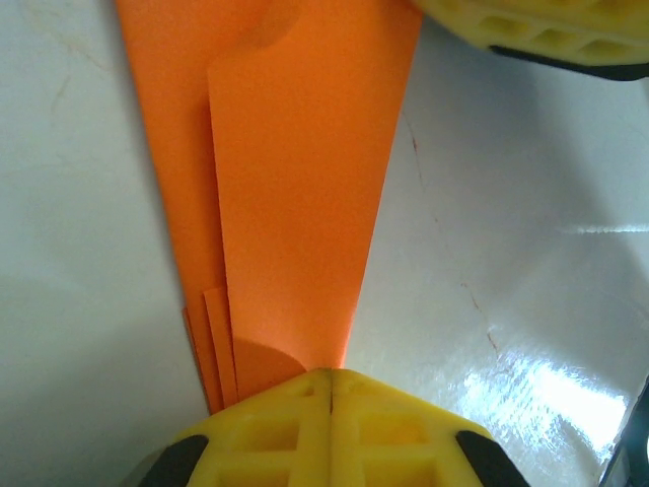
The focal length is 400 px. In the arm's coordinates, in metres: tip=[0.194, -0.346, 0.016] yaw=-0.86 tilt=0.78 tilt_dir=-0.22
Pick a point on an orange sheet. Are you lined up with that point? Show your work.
Orange sheet: pixel (309, 73)
Going straight down, the gripper lands at: (323, 387)
Gap right in the image ≈ -0.007 m
Gap up in the image ≈ 0.071 m
Image right, in the arm's axes = (cos(yaw), sin(yaw)) = (cos(-0.86), sin(-0.86)) = (0.652, -0.758)
Image up, in the arm's axes = (-sin(yaw), cos(yaw)) = (0.758, 0.652)
Move = gap right × image right + gap up × image up = -0.007 × (0.652, -0.758) + 0.071 × (0.758, 0.652) = (0.049, 0.052) m
New position = tip + move = (0.194, -0.346) + (0.049, 0.052) = (0.243, -0.294) m
Distance to move = √(0.049² + 0.052²) = 0.071 m
Lined up (within 0.02 m)? 0.071 ≥ 0.02, so no
